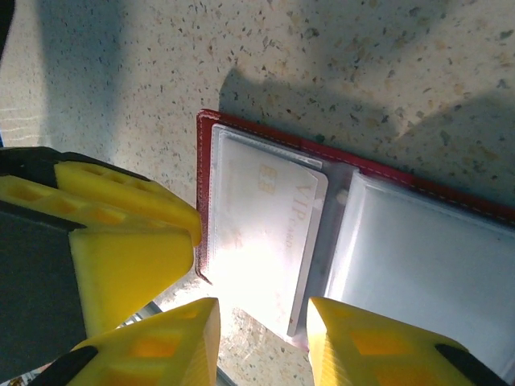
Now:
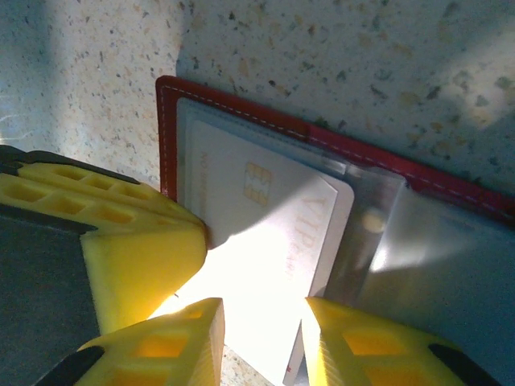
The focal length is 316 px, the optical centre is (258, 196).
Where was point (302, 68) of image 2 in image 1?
[308, 102]
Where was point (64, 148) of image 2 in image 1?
[115, 158]
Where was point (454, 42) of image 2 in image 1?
[394, 91]
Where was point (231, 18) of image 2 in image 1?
[263, 69]
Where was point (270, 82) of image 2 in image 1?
[287, 110]
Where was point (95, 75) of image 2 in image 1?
[154, 101]
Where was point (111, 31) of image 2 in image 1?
[172, 71]
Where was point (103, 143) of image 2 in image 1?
[152, 153]
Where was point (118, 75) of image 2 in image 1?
[174, 102]
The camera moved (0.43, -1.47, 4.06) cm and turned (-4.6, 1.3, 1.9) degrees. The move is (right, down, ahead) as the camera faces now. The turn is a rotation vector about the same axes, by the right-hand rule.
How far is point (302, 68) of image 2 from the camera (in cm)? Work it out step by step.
In image 1: (308, 102)
Lens distortion: small
With the camera's turn undone = (308, 102) rotated by (4.6, -1.3, -1.9) degrees = (298, 72)
Disparity in x = 298 - 302 = -4 px, too small to triangulate
Depth by eye ≈ 7.5 cm
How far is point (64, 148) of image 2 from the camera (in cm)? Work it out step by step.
In image 1: (115, 158)
Lens distortion: small
With the camera's turn undone = (115, 158) rotated by (4.6, -1.3, -1.9) degrees = (103, 136)
Disparity in x = 103 - 64 = 39 px
Pixels from centre = 103 - 258 = -155 px
Depth = (focal length × move right - pixels from centre × move ahead) / disparity = (316 × 0.43 - (-155) × 4.06) / 39 = (135.88 - (-629.3)) / 39 = 765.18 / 39 = 19.6 cm
